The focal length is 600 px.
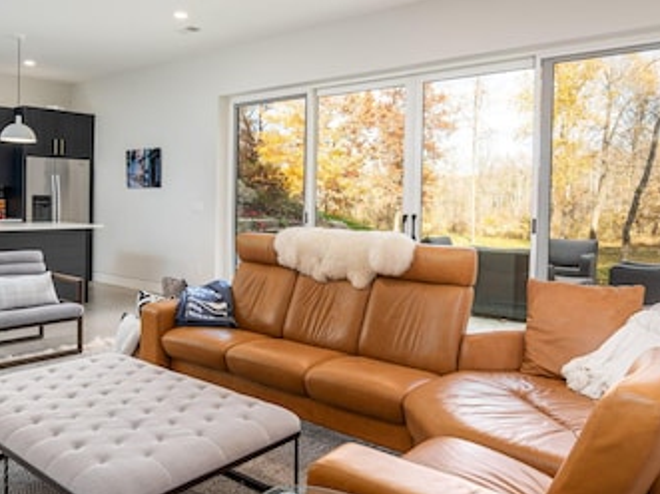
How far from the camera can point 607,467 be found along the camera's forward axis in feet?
4.80

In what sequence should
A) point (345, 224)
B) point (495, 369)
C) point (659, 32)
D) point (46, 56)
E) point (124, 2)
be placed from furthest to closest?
point (46, 56) > point (345, 224) > point (124, 2) > point (659, 32) > point (495, 369)

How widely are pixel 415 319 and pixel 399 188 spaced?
2.40 metres

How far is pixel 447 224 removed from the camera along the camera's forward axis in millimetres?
5217

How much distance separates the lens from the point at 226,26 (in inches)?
227

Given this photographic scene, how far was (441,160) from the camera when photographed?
5.24m

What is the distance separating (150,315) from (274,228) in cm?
291

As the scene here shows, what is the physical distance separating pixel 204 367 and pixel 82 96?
6528 millimetres

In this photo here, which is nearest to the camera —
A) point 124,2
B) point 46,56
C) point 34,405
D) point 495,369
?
point 34,405

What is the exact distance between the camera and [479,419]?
2376 mm

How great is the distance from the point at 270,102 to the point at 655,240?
3.89 metres

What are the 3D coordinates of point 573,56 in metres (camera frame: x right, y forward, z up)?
(1.79, 4.52, 1.43)

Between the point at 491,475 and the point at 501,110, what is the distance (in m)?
3.61

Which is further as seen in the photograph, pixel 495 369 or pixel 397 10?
pixel 397 10

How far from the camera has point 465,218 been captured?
5117mm

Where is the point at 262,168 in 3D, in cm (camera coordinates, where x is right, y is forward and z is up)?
(-76, 653, 88)

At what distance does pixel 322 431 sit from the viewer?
3392mm

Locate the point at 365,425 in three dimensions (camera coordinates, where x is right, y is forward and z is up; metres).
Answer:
(0.16, 2.92, -0.83)

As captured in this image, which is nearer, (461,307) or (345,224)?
(461,307)

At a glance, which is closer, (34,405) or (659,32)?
(34,405)

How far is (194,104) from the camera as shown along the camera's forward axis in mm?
6919

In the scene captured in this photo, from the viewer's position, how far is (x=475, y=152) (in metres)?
5.05

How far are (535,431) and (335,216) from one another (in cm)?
386
